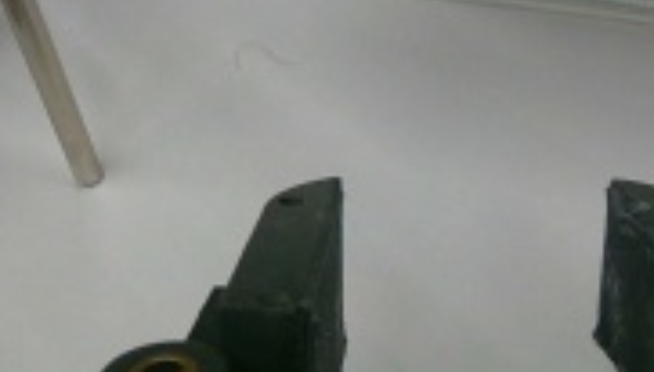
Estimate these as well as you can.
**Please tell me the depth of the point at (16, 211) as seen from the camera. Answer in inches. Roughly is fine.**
Approx. 7 in

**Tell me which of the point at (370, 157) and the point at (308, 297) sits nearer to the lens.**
The point at (308, 297)

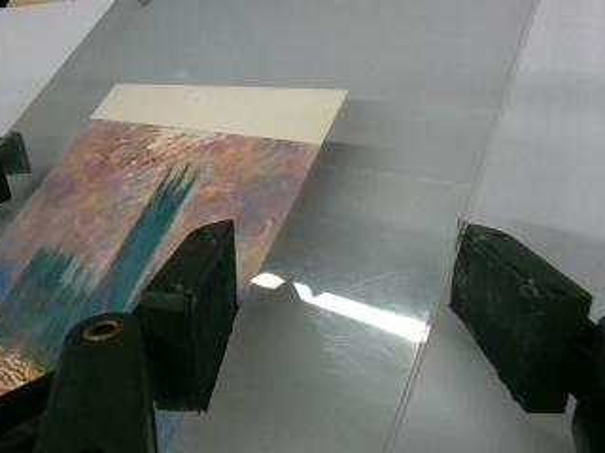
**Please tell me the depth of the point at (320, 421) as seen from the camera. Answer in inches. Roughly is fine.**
Approx. 5 in

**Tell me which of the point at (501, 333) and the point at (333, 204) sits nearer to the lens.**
The point at (501, 333)

